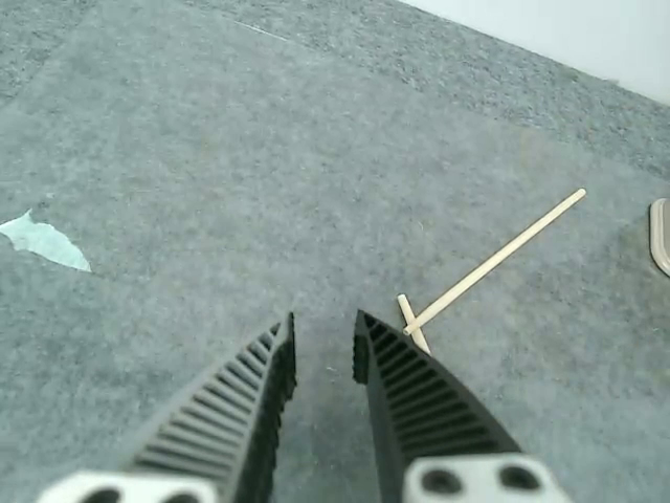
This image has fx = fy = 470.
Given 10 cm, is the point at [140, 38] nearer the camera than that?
No
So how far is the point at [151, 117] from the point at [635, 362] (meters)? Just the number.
0.270
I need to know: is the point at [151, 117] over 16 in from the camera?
No
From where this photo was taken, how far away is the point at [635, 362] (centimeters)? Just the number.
24.5
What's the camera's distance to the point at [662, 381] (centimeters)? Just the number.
24.6
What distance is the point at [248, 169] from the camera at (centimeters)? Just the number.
22.6
